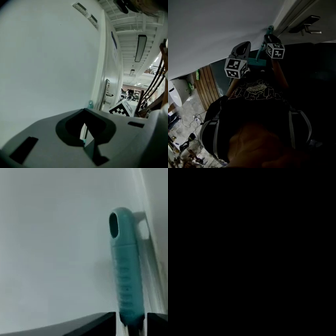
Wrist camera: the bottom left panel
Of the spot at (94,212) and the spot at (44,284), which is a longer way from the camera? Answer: spot at (44,284)
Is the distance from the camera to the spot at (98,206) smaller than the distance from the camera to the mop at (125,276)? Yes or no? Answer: no
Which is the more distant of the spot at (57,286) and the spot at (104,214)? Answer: spot at (57,286)
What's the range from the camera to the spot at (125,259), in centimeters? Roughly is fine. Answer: 9
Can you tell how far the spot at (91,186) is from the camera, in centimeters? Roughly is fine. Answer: 10
